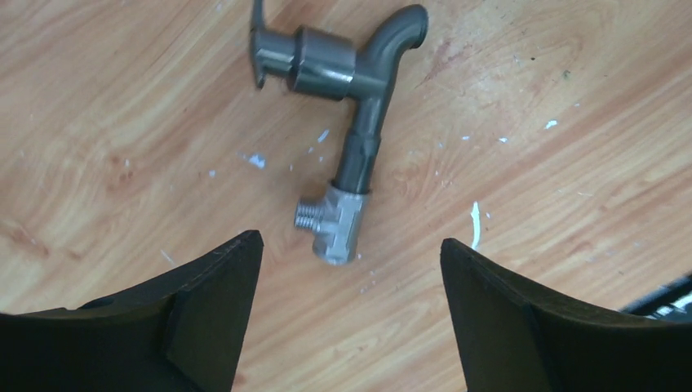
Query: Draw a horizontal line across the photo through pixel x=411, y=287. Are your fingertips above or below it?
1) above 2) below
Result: 1) above
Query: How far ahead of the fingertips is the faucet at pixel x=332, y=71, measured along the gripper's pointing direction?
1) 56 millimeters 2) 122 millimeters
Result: 1) 56 millimeters
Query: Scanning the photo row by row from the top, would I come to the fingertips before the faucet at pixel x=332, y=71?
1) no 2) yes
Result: 1) no
